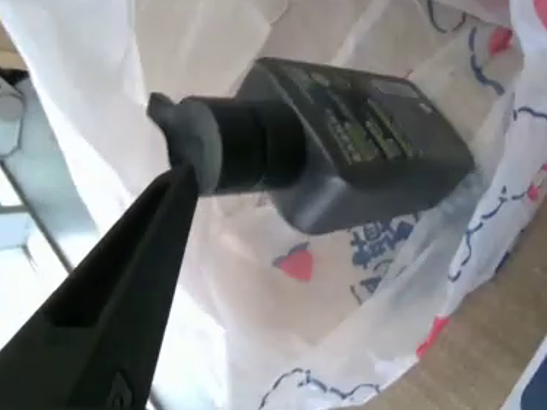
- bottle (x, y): (346, 137)
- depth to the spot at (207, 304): 0.254 m
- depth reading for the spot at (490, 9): 0.201 m
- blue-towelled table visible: No
